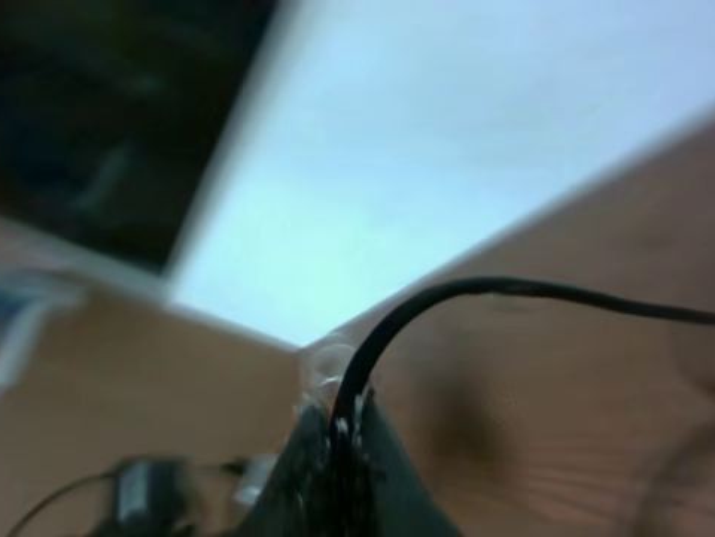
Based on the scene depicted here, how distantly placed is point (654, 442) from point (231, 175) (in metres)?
0.556

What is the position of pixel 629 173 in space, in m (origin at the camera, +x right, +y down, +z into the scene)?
(0.272, -0.095, 0.496)

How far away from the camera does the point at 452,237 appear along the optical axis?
0.701 metres

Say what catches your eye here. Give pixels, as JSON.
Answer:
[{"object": "black cable", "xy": [534, 291]}]

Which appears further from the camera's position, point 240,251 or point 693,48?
point 240,251

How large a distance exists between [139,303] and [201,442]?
348 mm

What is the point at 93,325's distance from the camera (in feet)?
3.405

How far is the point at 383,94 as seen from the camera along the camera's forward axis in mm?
500

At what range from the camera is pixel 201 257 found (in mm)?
886

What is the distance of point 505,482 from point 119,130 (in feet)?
2.634

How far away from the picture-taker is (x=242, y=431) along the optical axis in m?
1.116

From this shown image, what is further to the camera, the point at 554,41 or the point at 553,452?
the point at 553,452

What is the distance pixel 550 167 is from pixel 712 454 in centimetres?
32.1

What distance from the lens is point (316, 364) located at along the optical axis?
1.081 metres

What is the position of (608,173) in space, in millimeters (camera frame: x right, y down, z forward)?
(265, -100, 521)

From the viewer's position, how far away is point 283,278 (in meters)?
0.905

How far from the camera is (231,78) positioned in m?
0.651

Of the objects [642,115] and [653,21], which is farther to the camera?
[642,115]
